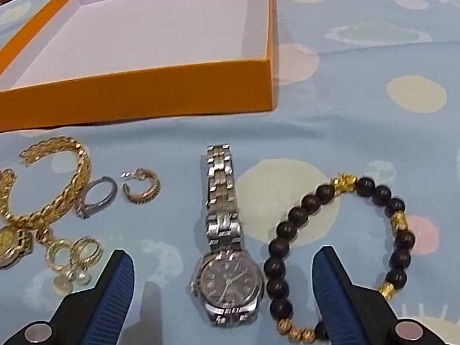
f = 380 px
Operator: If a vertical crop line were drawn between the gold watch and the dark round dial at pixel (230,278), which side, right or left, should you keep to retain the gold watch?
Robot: left
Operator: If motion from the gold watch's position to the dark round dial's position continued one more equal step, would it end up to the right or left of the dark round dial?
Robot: right
